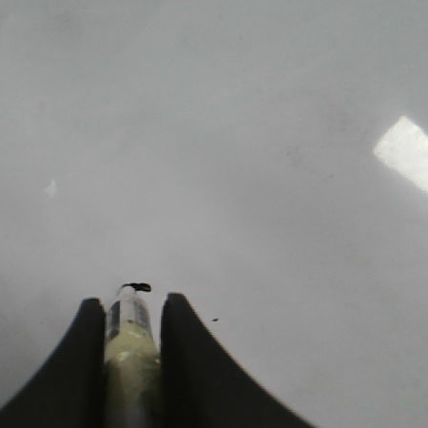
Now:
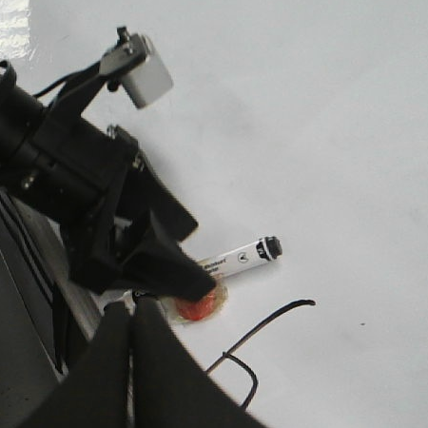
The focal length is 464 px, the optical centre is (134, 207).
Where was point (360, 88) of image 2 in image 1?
out of view
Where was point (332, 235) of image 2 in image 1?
[176, 187]
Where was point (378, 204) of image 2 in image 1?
[237, 143]
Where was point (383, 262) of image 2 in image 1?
[239, 227]
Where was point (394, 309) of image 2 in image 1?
[249, 293]
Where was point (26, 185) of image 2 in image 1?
moved
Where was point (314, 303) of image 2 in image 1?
[147, 285]
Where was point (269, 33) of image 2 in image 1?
out of view
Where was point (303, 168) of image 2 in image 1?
[144, 89]
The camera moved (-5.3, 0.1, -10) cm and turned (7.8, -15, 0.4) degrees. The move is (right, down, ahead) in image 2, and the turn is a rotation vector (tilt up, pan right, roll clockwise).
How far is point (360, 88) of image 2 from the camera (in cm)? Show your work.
Match in image 1: out of view, so can't triangulate
Estimated depth: about 30.9 cm
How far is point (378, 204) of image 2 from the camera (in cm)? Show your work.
Match in image 1: (237, 143)
Lens distortion: small
Corrected for the turn = (237, 143) rotated by (-7.8, 15, -0.4) degrees = (374, 203)
Disparity in x = 374 - 378 = -4 px, too small to triangulate
Estimated depth: about 28.1 cm
